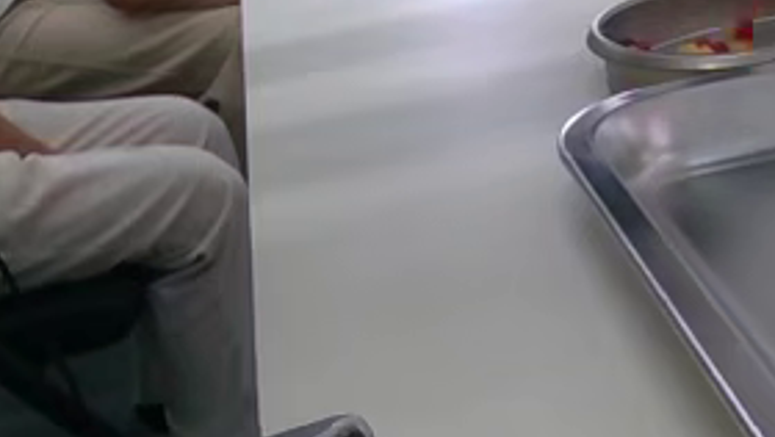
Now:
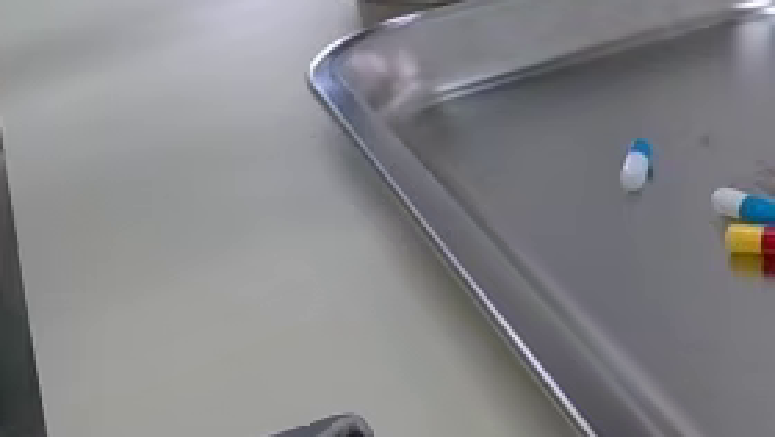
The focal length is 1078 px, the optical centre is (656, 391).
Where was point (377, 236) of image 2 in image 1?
[619, 324]
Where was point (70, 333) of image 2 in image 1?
[293, 397]
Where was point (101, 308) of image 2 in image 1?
[326, 372]
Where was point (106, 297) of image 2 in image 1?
[332, 360]
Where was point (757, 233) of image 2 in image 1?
out of view
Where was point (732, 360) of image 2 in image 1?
out of view
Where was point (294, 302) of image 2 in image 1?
[527, 392]
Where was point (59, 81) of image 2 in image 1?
[305, 118]
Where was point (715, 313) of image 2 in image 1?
out of view
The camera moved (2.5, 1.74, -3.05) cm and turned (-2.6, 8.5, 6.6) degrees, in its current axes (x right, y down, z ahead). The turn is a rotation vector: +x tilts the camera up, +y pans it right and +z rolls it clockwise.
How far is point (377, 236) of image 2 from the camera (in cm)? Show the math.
Same point in image 1: (619, 324)
Lens distortion: small
With the camera's turn undone = (619, 324) rotated by (2.6, -8.5, -6.6) degrees = (446, 287)
Parallax in x = 446 - 377 = 69 px
Pixels from centre = 446 - 656 = -210 px
Depth = (focal length * move right - pixels from centre * move ahead) / parallax = (1078 * 2.5 - (-210) * (-3.05)) / 69 = (2695 - 640.5) / 69 = 2054.5 / 69 = 29.8 cm
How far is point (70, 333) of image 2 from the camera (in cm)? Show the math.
Same point in image 1: (293, 397)
Lens distortion: small
With the camera's turn undone = (293, 397) rotated by (2.6, -8.5, -6.6) degrees = (105, 401)
Parallax in y = 401 - 333 = 68 px
Pixels from centre = 401 - 391 = 10 px
Depth = (focal length * move down - pixels from centre * move ahead) / parallax = (1078 * 1.74 - 10 * (-3.05)) / 68 = (1875.72 - (-30.5)) / 68 = 1906.22 / 68 = 28.0 cm
